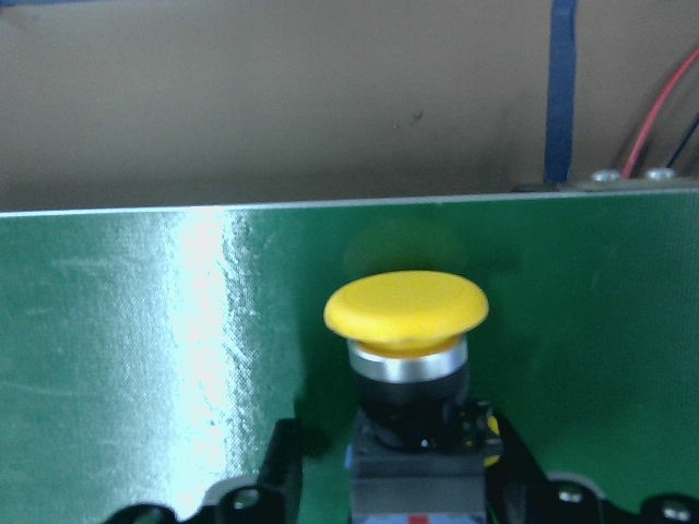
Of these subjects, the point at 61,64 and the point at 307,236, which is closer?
the point at 307,236

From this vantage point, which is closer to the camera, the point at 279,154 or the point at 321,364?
the point at 321,364

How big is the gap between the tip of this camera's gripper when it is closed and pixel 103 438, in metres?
0.092

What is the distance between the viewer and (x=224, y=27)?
20.6cm

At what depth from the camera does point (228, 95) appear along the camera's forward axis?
0.209 metres

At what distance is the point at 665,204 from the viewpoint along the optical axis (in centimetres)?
13.5

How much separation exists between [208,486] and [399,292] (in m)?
0.092

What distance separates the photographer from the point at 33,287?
0.157 m

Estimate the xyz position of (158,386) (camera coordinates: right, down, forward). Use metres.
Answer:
(-0.060, 0.039, 0.158)

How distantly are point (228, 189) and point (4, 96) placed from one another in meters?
0.106

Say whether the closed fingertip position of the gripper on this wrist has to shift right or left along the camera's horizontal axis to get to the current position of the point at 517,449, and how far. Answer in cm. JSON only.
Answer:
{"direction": "right", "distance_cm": 3.2}

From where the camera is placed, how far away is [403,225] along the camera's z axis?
0.143 metres

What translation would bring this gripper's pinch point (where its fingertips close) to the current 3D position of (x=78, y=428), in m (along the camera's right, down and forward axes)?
(-0.100, -0.004, 0.003)

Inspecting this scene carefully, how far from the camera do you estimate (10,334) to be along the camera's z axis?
0.161 meters

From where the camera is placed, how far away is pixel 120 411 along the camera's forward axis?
0.161m

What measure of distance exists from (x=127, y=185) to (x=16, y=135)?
0.054 metres

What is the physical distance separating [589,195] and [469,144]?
75 mm

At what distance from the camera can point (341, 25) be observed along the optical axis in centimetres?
20.1

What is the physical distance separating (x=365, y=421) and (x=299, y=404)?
32 millimetres

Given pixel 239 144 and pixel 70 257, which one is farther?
pixel 239 144

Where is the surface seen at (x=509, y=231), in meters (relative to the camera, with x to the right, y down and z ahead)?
(0.043, -0.008, 0.140)

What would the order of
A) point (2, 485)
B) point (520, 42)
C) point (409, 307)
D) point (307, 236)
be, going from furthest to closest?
point (520, 42) → point (2, 485) → point (307, 236) → point (409, 307)

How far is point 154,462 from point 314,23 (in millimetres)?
171

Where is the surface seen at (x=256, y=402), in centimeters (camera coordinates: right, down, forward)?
(-2.9, 4.3, 15.6)

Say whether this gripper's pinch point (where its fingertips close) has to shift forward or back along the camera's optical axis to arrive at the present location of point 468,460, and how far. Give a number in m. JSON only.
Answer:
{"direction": "back", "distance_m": 0.041}

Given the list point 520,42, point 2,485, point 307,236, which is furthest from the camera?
point 520,42

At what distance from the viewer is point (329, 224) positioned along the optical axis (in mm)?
145
